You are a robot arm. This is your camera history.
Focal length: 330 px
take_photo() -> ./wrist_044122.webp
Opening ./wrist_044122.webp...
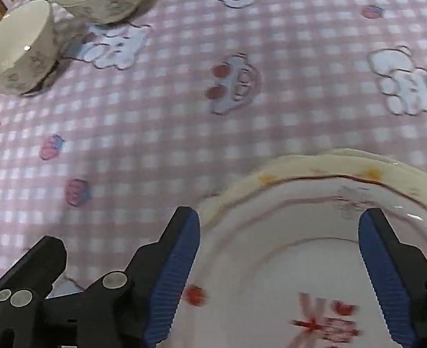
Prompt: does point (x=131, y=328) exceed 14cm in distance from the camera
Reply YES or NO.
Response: NO

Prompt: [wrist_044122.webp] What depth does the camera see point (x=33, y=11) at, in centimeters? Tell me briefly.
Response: Measured from the camera, point (x=33, y=11) is 33.6cm away.

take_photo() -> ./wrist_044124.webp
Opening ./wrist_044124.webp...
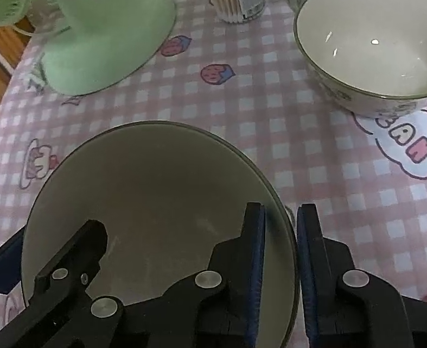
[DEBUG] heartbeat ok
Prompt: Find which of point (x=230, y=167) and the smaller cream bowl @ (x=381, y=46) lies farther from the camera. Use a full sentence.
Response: Depth comparison of point (x=230, y=167) and the smaller cream bowl @ (x=381, y=46): the farther is the smaller cream bowl @ (x=381, y=46).

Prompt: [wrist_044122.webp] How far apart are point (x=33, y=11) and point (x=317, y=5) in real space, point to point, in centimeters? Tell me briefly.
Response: The 3D distance between point (x=33, y=11) and point (x=317, y=5) comes to 34.1cm.

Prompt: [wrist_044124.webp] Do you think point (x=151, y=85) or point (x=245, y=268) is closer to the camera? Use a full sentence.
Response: In the depth comparison of point (x=151, y=85) and point (x=245, y=268), the closer one is point (x=245, y=268).

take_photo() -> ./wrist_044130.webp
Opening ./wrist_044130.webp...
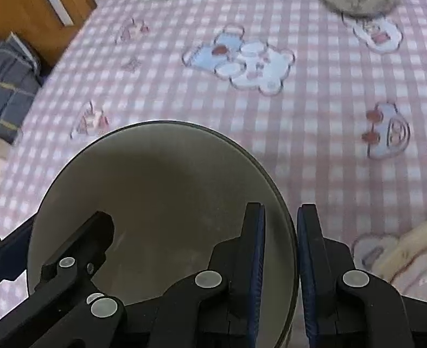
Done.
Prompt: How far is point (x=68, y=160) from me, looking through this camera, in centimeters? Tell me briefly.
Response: Point (x=68, y=160) appears at a camera distance of 37.0cm.

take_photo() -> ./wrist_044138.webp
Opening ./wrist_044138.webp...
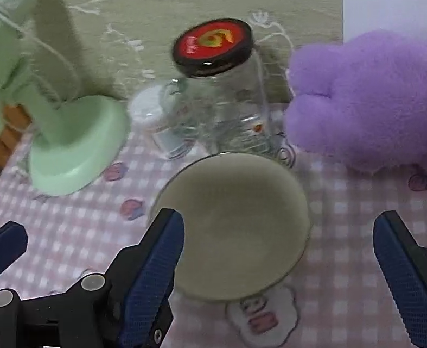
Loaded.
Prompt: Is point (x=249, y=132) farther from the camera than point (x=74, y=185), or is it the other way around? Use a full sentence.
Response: Between point (x=74, y=185) and point (x=249, y=132), the one that lies farther from the camera is point (x=74, y=185).

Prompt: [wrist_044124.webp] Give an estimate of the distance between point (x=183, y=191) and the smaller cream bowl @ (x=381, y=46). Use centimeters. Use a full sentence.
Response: A straight line from point (x=183, y=191) to the smaller cream bowl @ (x=381, y=46) would be 19.6cm long.

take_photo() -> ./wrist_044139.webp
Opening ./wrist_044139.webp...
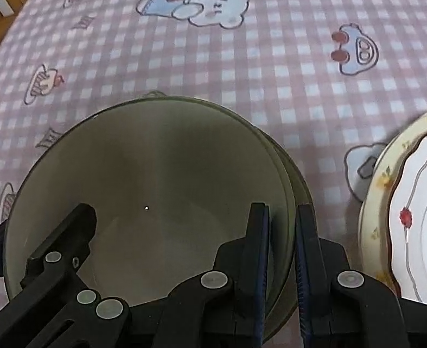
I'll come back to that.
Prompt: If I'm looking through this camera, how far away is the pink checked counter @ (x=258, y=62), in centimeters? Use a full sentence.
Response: The pink checked counter @ (x=258, y=62) lies at roughly 29.4cm from the camera.

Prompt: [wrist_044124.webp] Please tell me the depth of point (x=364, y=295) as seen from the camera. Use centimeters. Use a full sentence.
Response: Seen from the camera, point (x=364, y=295) lies at a depth of 6.9cm.

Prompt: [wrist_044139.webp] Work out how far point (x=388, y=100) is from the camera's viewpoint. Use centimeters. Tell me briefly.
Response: Point (x=388, y=100) sits 25.7cm from the camera.

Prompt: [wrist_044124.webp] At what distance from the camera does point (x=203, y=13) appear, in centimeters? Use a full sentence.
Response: From where the picture was taken, point (x=203, y=13) is about 33.8cm away.

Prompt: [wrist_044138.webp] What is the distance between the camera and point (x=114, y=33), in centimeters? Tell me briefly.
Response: From the lens, point (x=114, y=33) is about 39.4cm away.

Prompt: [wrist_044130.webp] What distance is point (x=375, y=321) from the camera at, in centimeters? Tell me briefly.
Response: Point (x=375, y=321) appears at a camera distance of 6.0cm.

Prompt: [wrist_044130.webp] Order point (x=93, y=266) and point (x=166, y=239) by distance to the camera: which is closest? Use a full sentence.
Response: Checking point (x=93, y=266) against point (x=166, y=239), the one with less depth is point (x=93, y=266).

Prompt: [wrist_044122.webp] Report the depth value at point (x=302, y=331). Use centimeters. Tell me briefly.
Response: The camera depth at point (x=302, y=331) is 18.3cm.

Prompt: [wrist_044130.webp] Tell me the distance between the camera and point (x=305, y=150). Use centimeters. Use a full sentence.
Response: From where the picture was taken, point (x=305, y=150) is about 30.1cm away.

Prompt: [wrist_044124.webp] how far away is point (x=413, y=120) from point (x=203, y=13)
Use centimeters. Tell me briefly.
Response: A string stretched from point (x=203, y=13) to point (x=413, y=120) would measure 24.4cm.

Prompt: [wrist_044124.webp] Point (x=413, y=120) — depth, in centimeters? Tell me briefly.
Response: The distance between the lens and point (x=413, y=120) is 22.9cm.

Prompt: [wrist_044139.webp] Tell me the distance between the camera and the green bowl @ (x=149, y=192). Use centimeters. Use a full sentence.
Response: The green bowl @ (x=149, y=192) has a depth from the camera of 17.4cm.

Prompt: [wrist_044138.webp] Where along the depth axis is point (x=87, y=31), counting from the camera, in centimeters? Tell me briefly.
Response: Point (x=87, y=31) sits 40.4cm from the camera.

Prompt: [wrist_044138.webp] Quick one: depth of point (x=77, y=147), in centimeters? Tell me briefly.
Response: Along the camera's viewing axis, point (x=77, y=147) is 42.4cm out.

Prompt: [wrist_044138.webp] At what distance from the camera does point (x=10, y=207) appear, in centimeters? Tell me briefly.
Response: The estimated depth of point (x=10, y=207) from the camera is 42.8cm.

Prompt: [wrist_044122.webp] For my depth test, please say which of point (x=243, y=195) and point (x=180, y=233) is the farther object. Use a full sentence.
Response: Of point (x=243, y=195) and point (x=180, y=233), the one farther from the camera is point (x=243, y=195).

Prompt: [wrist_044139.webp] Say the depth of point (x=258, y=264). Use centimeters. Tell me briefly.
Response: Looking through the camera, point (x=258, y=264) is about 8.9cm away.

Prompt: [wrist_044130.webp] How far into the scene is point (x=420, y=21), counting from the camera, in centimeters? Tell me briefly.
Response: The range from the camera to point (x=420, y=21) is 33.3cm.

